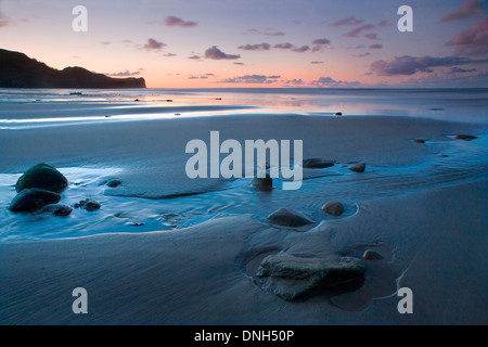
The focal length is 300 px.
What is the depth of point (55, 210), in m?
3.593
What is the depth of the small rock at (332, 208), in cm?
370.2
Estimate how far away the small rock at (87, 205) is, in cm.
376.8
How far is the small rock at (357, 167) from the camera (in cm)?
548.0
